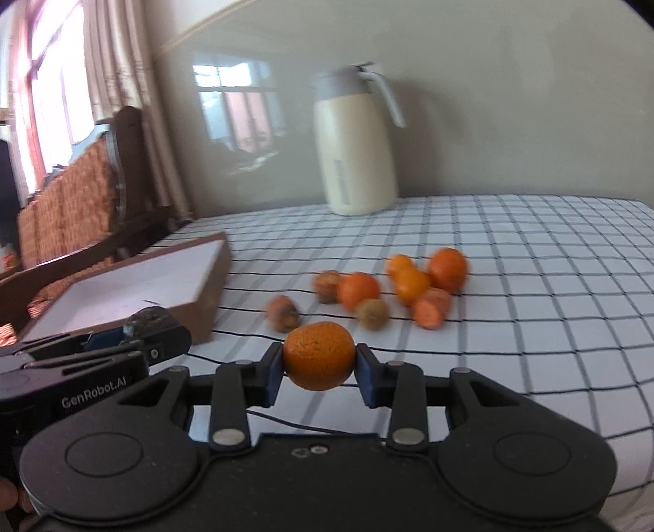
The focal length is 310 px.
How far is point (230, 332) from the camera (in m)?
0.290
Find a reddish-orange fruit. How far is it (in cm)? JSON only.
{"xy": [319, 351], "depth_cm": 12.4}
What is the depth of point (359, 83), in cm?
44.0
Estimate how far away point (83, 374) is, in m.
0.088
